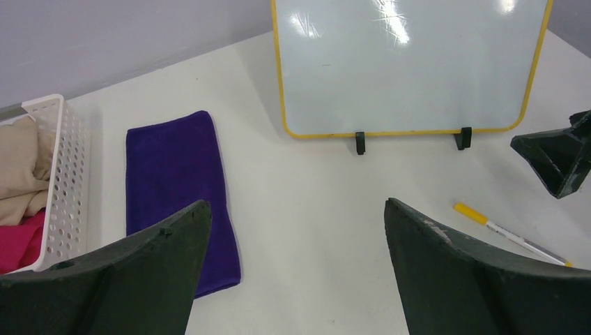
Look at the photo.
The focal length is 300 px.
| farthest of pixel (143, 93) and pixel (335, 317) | pixel (143, 93) |
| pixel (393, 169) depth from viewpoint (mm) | 451 |
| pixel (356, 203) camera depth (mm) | 429 |
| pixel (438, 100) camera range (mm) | 428 |
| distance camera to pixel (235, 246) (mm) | 406 |
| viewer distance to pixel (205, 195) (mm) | 440 |
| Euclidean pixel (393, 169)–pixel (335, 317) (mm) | 222 |
